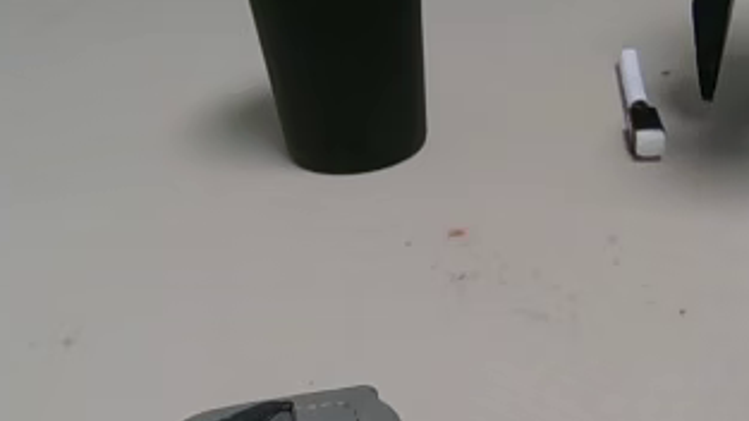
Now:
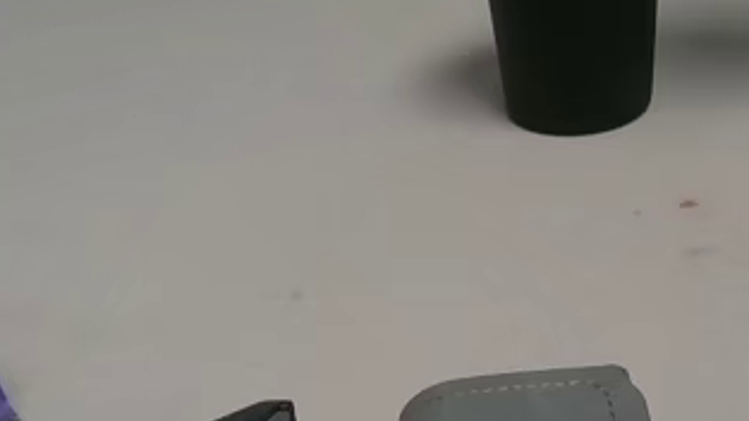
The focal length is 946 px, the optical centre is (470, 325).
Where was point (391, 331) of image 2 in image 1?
[163, 371]
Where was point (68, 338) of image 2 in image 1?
out of view
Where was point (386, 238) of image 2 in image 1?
[163, 280]
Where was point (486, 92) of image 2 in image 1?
[267, 134]
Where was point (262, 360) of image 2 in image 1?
[29, 408]
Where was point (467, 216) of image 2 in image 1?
[245, 255]
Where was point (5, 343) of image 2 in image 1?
out of view
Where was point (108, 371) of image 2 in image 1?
out of view
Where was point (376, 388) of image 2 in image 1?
out of view
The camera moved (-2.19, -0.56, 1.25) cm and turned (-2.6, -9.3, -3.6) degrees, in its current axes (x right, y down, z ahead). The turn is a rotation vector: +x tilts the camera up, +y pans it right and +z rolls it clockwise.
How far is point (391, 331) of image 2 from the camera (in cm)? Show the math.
In image 1: (163, 371)
Lens distortion: small
Without the rotation = (163, 371) rotated by (2.6, 9.3, 3.6) degrees = (325, 313)
Shift in x = 325 − 391 = -66 px
Pixels from centre = 325 − 470 = -145 px
Depth = (focal length × move right − pixels from centre × move ahead) / shift = (946 × (-2.19) − (-145) × 1.25) / (-66) = (-2071.74 − (-181.25)) / (-66) = -1890.49 / (-66) = 28.6 cm
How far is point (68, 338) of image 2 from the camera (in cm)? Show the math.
In image 1: out of view, so can't triangulate
Depth ≈ 30.4 cm
